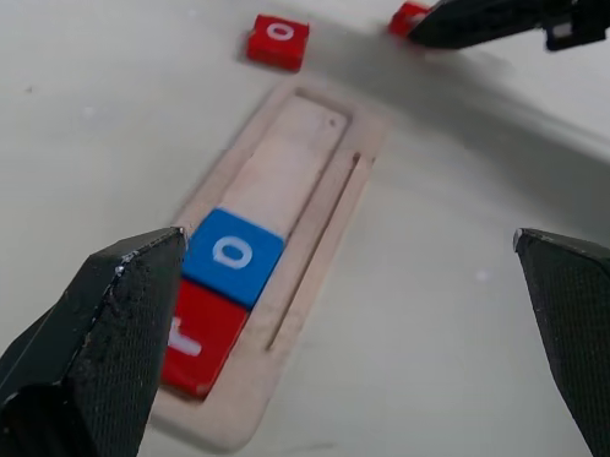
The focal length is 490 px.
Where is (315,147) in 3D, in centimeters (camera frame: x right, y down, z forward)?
(0.5, -3.8, 22.4)

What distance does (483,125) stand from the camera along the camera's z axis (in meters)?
0.264

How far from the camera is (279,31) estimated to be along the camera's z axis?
10.06 inches

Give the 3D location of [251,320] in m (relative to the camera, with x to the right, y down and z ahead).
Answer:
(-0.019, 0.032, 0.173)

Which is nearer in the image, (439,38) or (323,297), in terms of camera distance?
(323,297)

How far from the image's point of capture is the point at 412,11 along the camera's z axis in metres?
0.296

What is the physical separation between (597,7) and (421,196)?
125mm

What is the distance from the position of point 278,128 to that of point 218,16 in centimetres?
8.4

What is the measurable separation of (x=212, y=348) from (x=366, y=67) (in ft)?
0.589

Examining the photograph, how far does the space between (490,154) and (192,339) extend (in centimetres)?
17.9

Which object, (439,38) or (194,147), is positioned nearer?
(194,147)

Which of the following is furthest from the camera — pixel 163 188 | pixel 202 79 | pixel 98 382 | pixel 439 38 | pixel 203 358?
pixel 439 38

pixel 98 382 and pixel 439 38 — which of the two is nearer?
pixel 98 382

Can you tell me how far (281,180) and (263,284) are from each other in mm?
51

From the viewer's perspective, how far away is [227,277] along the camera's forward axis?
0.570ft

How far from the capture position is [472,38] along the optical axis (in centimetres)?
27.1

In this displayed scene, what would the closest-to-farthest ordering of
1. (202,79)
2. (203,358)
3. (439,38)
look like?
(203,358)
(202,79)
(439,38)

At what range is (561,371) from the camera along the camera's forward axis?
0.280 ft

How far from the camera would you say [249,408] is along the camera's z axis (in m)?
0.157

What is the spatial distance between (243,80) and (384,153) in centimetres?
7.8

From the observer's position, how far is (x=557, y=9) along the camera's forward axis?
234 millimetres

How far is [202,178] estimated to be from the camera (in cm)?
19.9

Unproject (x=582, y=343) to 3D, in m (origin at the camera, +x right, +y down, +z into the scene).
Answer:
(0.045, 0.019, 0.078)
